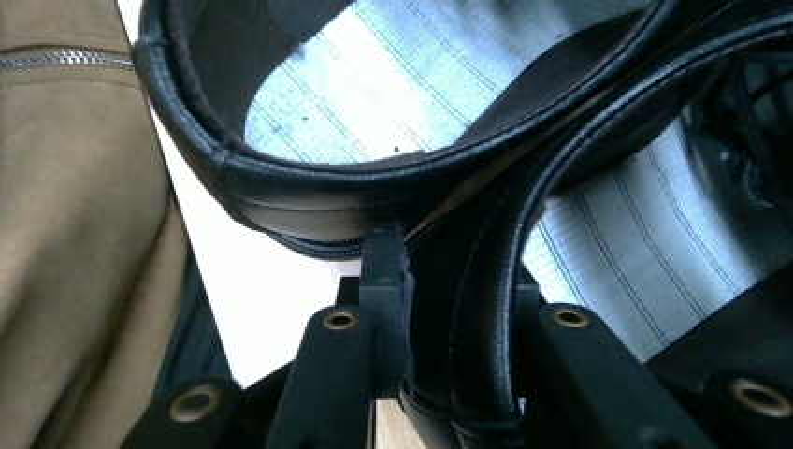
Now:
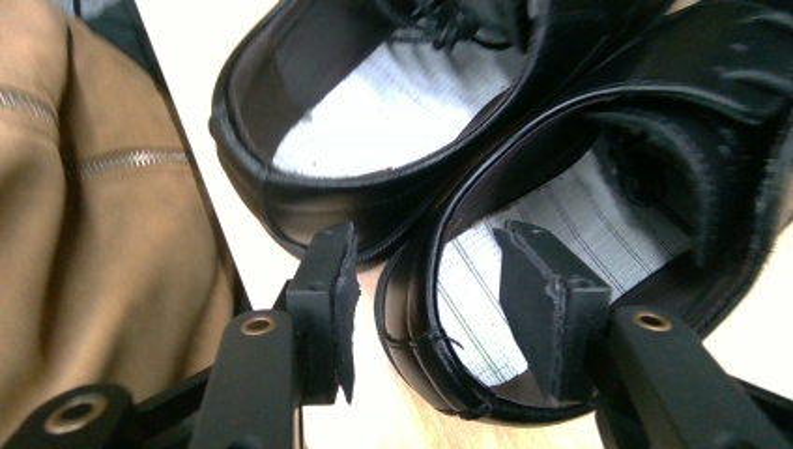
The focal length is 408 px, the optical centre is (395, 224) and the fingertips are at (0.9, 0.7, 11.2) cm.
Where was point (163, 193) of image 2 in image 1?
[98, 108]
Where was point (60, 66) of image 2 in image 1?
out of view
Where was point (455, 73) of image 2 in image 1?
[499, 11]
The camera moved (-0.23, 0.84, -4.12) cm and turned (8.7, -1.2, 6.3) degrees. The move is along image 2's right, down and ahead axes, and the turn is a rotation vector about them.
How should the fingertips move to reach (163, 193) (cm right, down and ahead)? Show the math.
Match in image 1: (98, 108)
Lens distortion: small
Without the rotation = (98, 108) rotated by (-8.7, 1.2, -6.3) degrees = (111, 205)
Disparity in x = 111 - 163 = -52 px
Pixels from centre = 111 - 395 = -284 px
Depth = (focal length * move right - pixels from centre * move ahead) / disparity = (408 * (-0.23) - (-284) * (-4.12)) / (-52) = (-93.84 - 1170.08) / (-52) = -1263.92 / (-52) = 24.3 cm
Right of the camera = (x - centre x) * depth / focal length = (163 - 395) * 24.3 / 408 = -13.8 cm
Down from the camera = (y - centre y) * depth / focal length = (193 - 224) * 24.3 / 408 = -1.8 cm
Offset = (right, down, depth) - fingertips = (-13.8, -1.8, 24.3) - (0.9, 0.7, 11.2) = (-14.7, -2.5, 13.1) cm
Between the fingers? no
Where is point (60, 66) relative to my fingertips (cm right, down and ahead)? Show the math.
Match in image 1: out of view, so can't triangulate
Depth by eye: about 20.6 cm
Right of the camera: about -17.1 cm
Down from the camera: about -8.0 cm
Offset = (right, down, depth) - fingertips = (-17.1, -8.0, 20.6) - (0.9, 0.7, 11.2) = (-18.0, -8.7, 9.4) cm
Between the fingers? no
